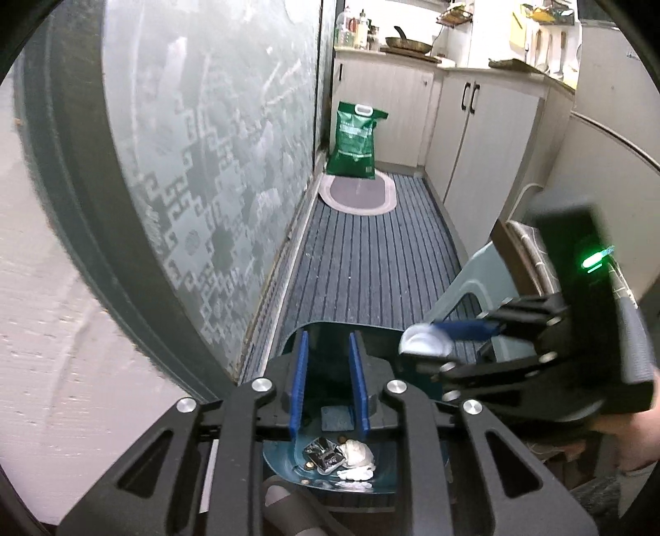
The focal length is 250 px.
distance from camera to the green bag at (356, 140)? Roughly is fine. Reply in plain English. The camera is separated from the green bag at (356, 140) by 1194 mm.
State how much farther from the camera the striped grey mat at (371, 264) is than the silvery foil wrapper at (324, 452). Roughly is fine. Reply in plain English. Relative to the silvery foil wrapper at (324, 452), the striped grey mat at (371, 264) is further back by 435 mm.
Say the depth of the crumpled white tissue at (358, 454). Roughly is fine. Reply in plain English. The image puts the crumpled white tissue at (358, 454) at a depth of 416 mm.
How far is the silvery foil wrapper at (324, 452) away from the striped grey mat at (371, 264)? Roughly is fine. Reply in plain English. The actual distance between the silvery foil wrapper at (324, 452) and the striped grey mat at (371, 264) is close to 600 mm.
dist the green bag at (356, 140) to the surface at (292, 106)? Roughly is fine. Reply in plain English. Going straight from the green bag at (356, 140) to the surface at (292, 106) covers 765 mm.
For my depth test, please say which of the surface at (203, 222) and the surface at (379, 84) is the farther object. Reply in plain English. Of the surface at (203, 222) and the surface at (379, 84), the camera is farther from the surface at (379, 84).
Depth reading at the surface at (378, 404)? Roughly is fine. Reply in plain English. Measured from the camera, the surface at (378, 404) is 74 mm away.
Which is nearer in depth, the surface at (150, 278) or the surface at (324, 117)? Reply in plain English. Of the surface at (324, 117) and the surface at (150, 278), the one nearer the lens is the surface at (150, 278).
